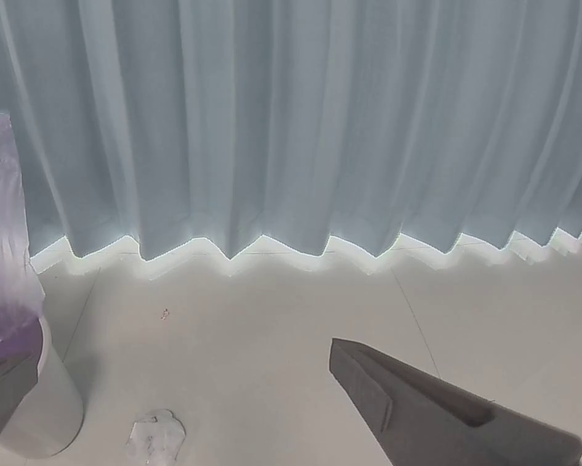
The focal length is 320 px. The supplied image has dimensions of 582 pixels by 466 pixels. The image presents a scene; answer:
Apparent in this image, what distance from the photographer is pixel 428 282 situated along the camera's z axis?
926 millimetres

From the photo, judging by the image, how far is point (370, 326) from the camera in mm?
787

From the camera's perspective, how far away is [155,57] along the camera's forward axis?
547mm

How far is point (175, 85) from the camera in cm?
61.1

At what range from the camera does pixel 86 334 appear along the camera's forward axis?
0.64 m

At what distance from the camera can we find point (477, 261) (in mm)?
1017

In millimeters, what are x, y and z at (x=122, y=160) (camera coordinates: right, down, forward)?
(-382, -166, 652)

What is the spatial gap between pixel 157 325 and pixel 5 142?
1.801 feet

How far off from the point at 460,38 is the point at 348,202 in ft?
1.54

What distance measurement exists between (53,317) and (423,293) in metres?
0.97

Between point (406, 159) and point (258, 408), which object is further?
point (406, 159)

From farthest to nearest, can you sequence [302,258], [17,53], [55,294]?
[302,258], [55,294], [17,53]

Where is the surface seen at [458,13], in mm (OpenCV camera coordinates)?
(381, -430, 577)

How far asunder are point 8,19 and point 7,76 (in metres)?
0.16

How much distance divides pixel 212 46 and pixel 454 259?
91.9cm

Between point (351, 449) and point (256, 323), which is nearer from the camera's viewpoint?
point (351, 449)

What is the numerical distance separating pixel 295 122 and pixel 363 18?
0.27 meters

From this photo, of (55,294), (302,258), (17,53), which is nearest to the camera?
(17,53)

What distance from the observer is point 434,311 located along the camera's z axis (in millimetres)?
840

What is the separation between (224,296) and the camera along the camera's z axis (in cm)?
80.4

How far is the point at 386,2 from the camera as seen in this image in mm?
548

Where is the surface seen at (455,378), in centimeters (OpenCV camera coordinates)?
(37.8, 31.8, 68.7)

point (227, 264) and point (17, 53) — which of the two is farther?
point (227, 264)
